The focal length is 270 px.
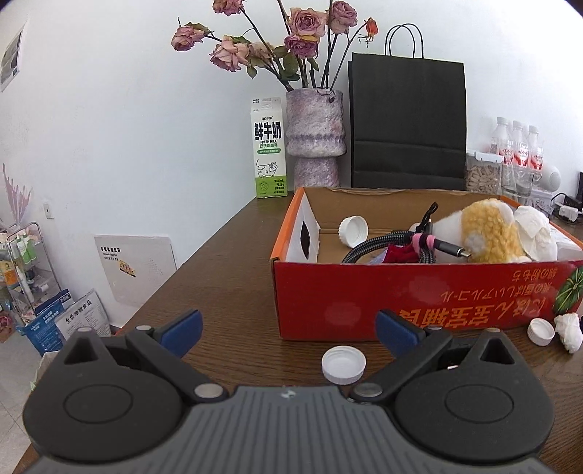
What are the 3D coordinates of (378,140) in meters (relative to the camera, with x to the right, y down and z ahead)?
(0.186, -0.216, 0.520)

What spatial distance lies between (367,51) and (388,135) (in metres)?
0.236

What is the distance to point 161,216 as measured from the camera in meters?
0.832

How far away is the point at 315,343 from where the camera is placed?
0.663 feet

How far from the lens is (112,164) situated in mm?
786

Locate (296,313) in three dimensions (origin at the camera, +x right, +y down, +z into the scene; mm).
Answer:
(5, 49, 190)

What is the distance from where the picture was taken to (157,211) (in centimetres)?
82.7

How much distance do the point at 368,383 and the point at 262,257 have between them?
29.4 centimetres

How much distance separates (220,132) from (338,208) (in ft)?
1.538

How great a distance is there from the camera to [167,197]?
0.798 metres

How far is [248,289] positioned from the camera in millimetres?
282

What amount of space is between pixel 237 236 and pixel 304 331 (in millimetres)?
253

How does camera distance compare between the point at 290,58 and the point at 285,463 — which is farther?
the point at 290,58

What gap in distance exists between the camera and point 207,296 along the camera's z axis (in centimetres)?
27.1

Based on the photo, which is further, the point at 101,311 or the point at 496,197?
the point at 101,311

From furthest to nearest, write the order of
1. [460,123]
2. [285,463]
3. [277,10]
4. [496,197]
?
[277,10] → [460,123] → [496,197] → [285,463]

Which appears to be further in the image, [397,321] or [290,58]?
[290,58]

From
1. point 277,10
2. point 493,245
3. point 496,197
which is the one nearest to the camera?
point 493,245

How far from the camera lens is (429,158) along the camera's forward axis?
19.95 inches

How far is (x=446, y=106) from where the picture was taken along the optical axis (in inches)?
17.76

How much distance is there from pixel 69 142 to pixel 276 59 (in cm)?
92.1

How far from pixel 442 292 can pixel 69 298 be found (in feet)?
5.378

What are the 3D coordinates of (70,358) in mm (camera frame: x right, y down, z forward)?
(-72, 38, 62)
